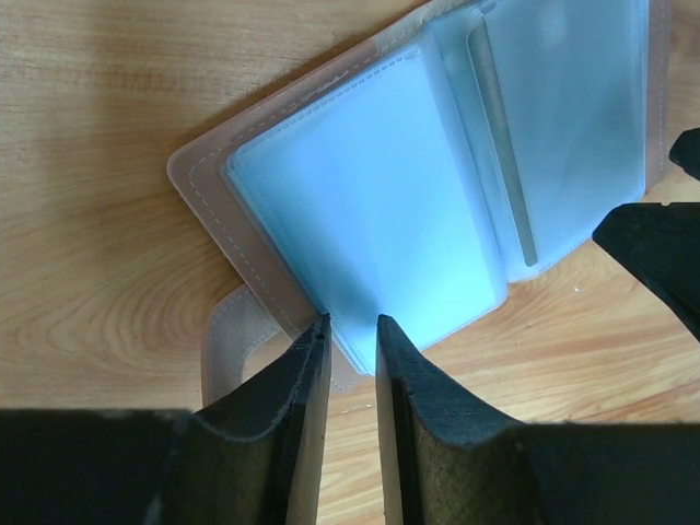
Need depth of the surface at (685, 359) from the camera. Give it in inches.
11.7
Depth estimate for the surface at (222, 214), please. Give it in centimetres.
12.1
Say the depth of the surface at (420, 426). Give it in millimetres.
66
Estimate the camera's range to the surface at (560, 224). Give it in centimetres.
16.4
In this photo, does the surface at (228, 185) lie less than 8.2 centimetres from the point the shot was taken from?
Nope.
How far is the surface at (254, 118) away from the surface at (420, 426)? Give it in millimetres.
81
